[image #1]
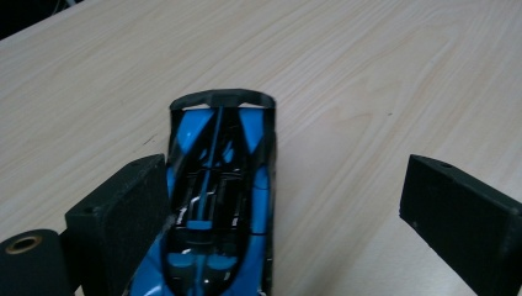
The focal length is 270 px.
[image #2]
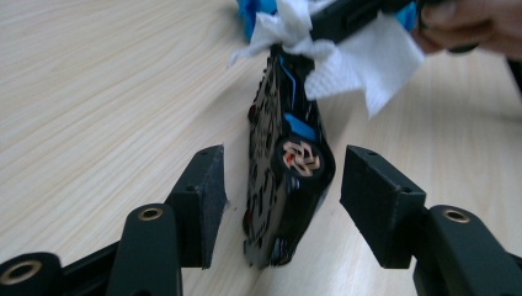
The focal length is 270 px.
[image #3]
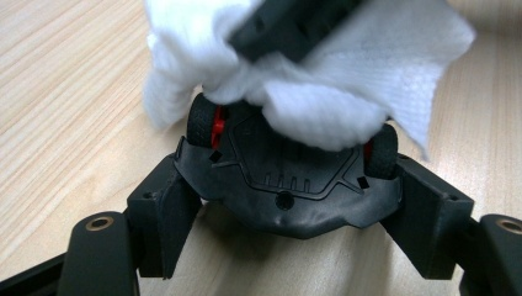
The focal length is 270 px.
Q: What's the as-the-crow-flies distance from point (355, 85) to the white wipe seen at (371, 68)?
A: 0.6 centimetres
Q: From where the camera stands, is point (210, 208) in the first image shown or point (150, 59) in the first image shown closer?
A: Point (210, 208) in the first image shown
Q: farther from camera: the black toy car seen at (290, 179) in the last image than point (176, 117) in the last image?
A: No
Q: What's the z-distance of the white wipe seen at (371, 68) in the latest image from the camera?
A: 6.4 centimetres
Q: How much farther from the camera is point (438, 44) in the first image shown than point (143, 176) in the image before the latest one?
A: 5.5 centimetres
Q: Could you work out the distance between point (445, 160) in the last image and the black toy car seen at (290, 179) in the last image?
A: 8.1 centimetres
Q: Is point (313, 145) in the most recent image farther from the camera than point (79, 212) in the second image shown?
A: No
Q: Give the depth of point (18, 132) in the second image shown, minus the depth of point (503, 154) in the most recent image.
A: 6.4 centimetres
